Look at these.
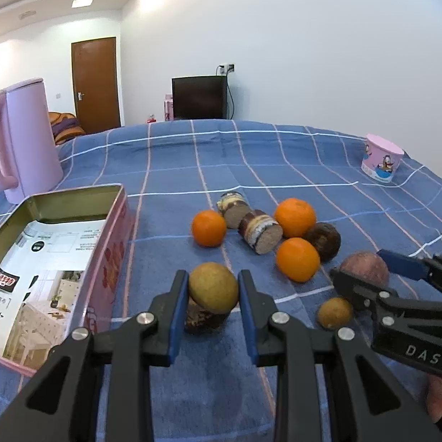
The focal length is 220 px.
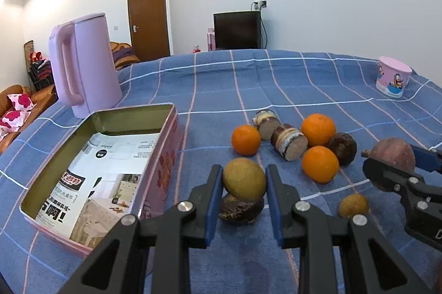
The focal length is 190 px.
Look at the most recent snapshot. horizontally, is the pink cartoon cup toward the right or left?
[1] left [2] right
[2] right
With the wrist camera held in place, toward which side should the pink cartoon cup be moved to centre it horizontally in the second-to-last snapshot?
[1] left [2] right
[1] left
